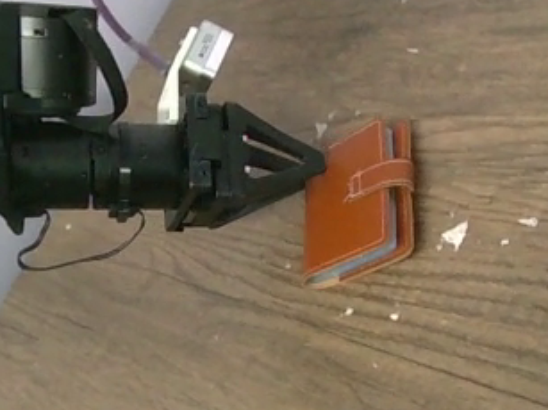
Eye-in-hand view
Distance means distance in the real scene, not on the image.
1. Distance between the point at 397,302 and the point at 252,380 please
11.0 centimetres
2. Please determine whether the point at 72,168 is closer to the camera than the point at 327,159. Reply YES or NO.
YES
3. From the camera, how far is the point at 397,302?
40.9 centimetres
